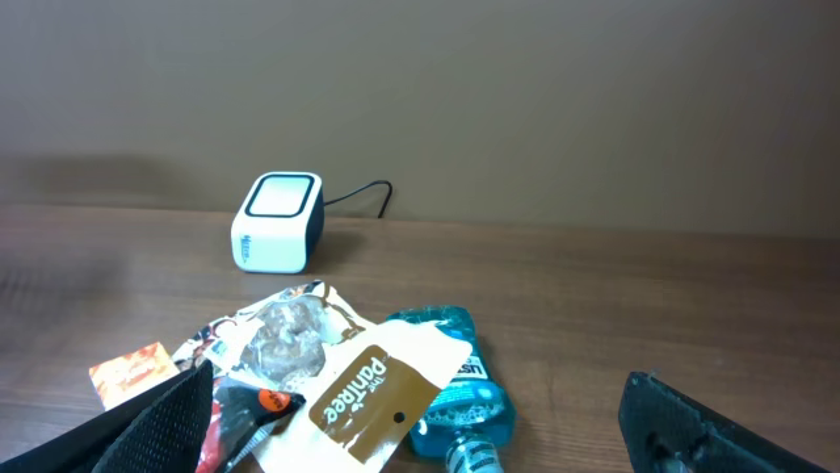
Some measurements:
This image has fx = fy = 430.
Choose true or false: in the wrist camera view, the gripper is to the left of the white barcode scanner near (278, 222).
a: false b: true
a

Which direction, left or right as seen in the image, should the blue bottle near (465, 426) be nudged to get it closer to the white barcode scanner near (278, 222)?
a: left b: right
a

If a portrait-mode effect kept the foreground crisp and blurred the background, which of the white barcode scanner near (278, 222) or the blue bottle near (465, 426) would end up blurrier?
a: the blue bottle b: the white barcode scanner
b

